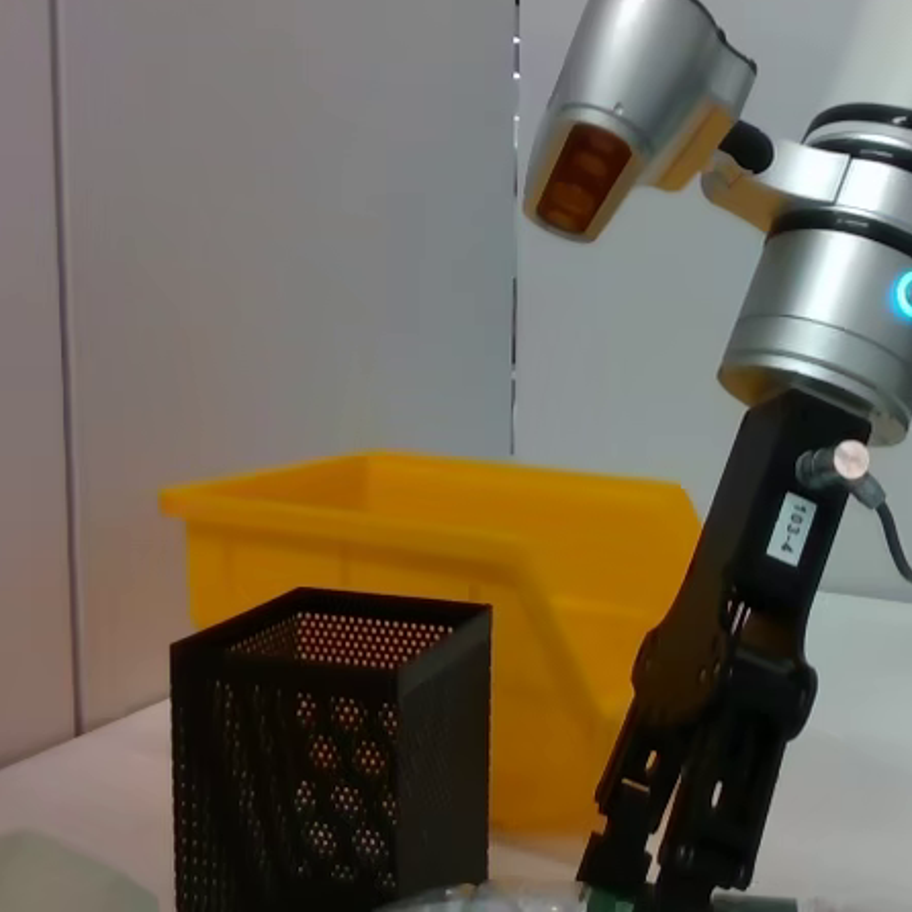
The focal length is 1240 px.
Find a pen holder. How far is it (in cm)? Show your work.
Pixel: (332, 771)
Opposite edges: (170, 751), (489, 751)
Size in the image = 489 − 170 = 319 px
Real size ≈ 9.8 cm
Depth = focal length × real size / size in the image = 1240 × 9.8 / 319 = 38.1 cm
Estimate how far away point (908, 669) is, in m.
0.701
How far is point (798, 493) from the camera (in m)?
0.334
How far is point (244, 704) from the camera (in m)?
0.346
